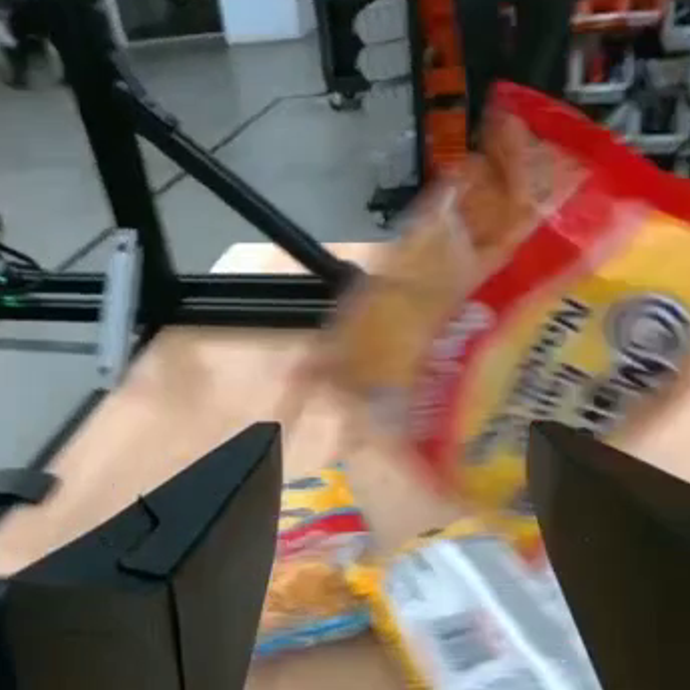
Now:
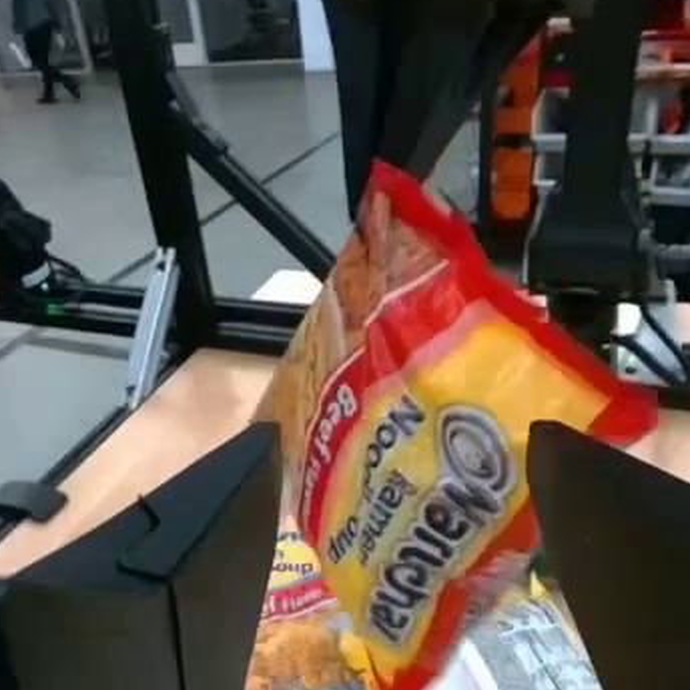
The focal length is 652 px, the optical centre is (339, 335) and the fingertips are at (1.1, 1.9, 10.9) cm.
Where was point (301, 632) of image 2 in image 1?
[309, 569]
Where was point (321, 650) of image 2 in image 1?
[329, 582]
